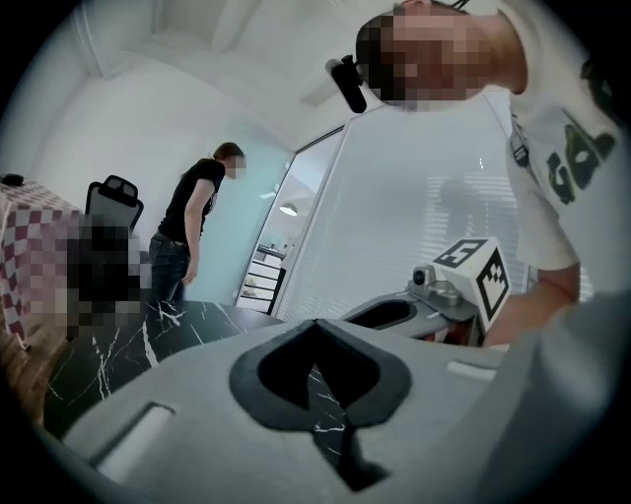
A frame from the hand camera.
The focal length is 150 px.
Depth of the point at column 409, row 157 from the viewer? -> 25.1 in.
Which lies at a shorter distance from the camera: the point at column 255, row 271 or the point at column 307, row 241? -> The point at column 307, row 241.
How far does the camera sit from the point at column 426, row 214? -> 20.7 in.
